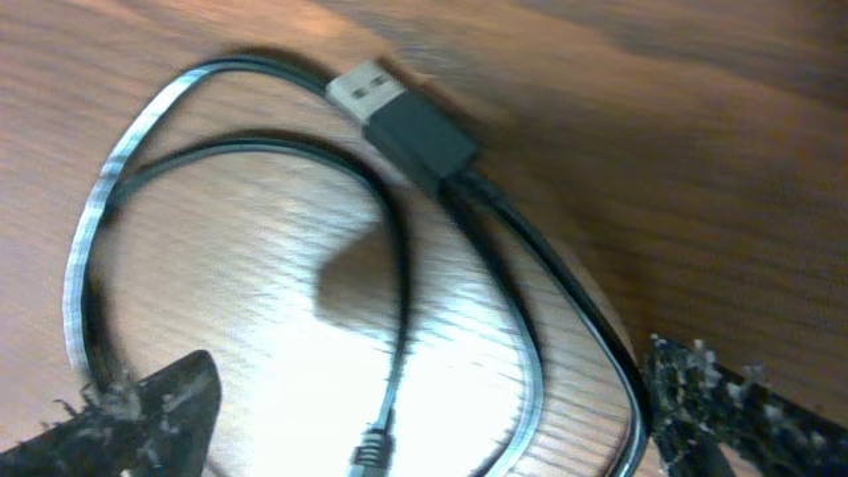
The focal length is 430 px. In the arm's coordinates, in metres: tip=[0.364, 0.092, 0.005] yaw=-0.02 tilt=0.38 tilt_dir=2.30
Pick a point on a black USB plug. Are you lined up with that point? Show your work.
Black USB plug: pixel (411, 131)
Where the gripper would land: (437, 362)
Error right in the image ≈ -0.004 m
Error up in the image ≈ 0.057 m
Image right, in the arm's axes = (cos(yaw), sin(yaw)) = (cos(-0.02), sin(-0.02)) = (1.000, -0.020)
Image up, in the arm's axes = (-sin(yaw), cos(yaw)) = (0.020, 1.000)
Move = error right × image right + error up × image up = -0.004 × (1.000, -0.020) + 0.057 × (0.020, 1.000) = (-0.003, 0.057) m
New position = tip + move = (0.364, 0.092) + (-0.003, 0.057) = (0.361, 0.149) m
Length of the move = √((-0.003)² + 0.057²) = 0.057 m
Lined up (within 0.02 m)? 0.057 ≥ 0.02, so no
